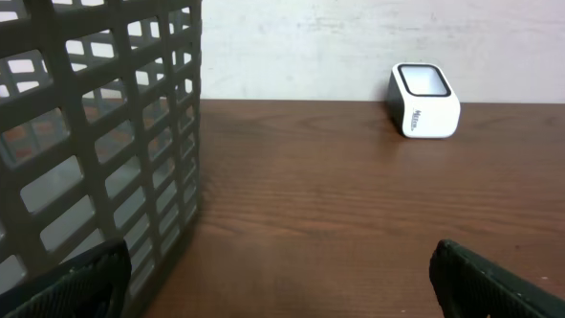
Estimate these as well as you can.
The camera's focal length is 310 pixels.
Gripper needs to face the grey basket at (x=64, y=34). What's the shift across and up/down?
Left by 0.079 meters; up by 0.059 meters

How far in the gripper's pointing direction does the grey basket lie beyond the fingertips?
0.050 meters

